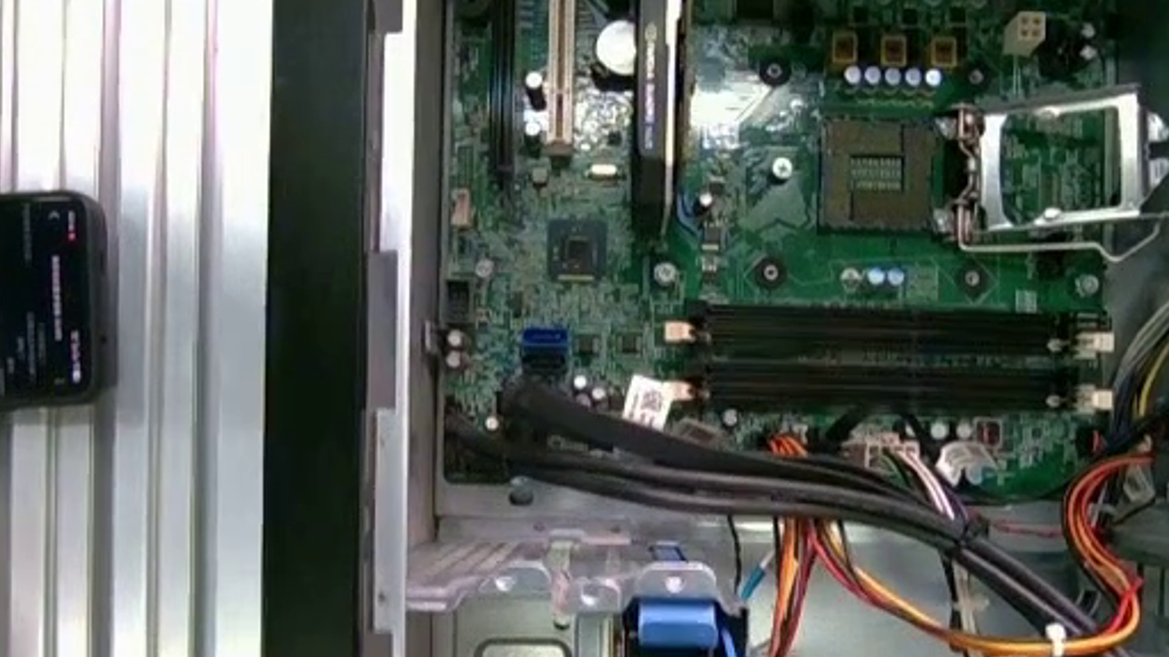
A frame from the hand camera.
From this view, does the chip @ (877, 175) appear wider than 0.03 m? True or false? -> true
Assuming the camera doesn't move, which way should the chip be pushed sideways so it sits in the horizontal centre of the image? -> left
